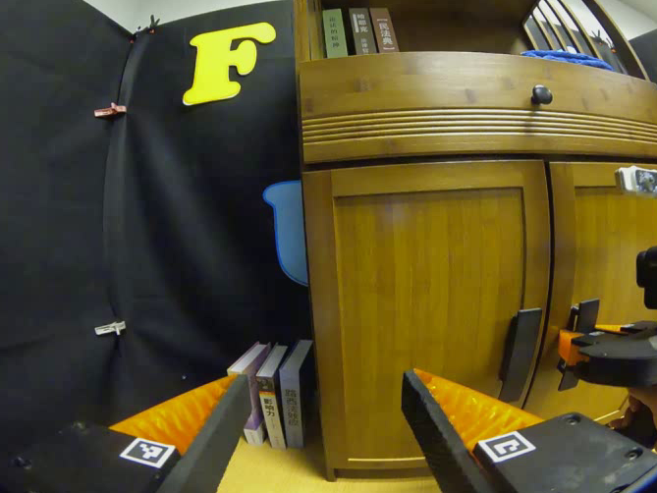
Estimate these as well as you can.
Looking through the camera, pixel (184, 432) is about 8.8 centimeters away.
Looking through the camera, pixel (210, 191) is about 81.3 centimeters away.
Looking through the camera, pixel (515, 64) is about 28.5 centimeters away.
